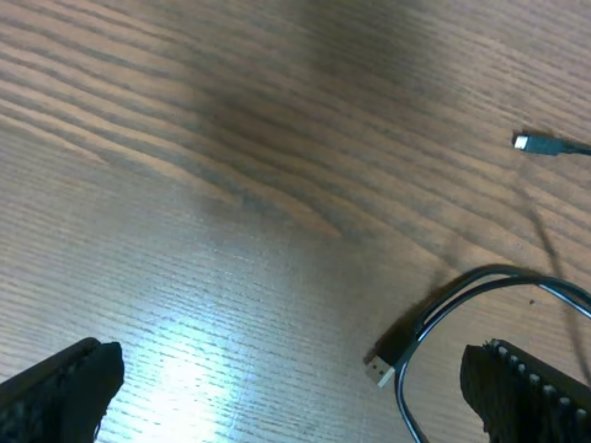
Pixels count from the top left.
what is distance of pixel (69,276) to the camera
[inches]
8 in.
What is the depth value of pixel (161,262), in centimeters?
22 cm.
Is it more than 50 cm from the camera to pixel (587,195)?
Nope.
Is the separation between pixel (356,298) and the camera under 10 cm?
Nope.
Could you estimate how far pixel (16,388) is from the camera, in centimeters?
7 cm.
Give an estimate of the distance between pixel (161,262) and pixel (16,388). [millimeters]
151 mm.
